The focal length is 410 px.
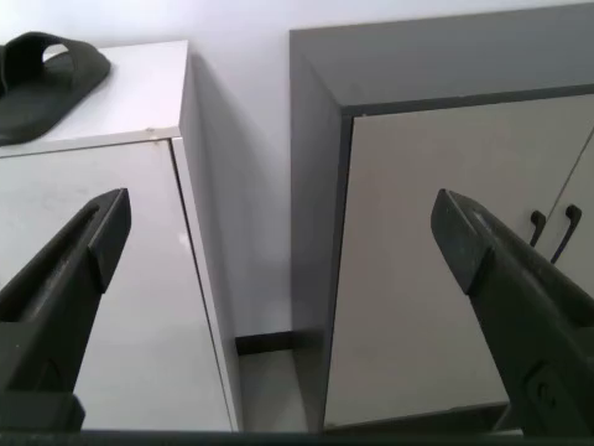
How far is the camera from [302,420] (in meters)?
0.84

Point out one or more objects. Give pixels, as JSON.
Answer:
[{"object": "white cabinet", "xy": [137, 316]}]

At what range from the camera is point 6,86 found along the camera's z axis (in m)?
0.39

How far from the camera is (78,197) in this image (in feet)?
1.22

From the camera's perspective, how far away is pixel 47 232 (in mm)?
389
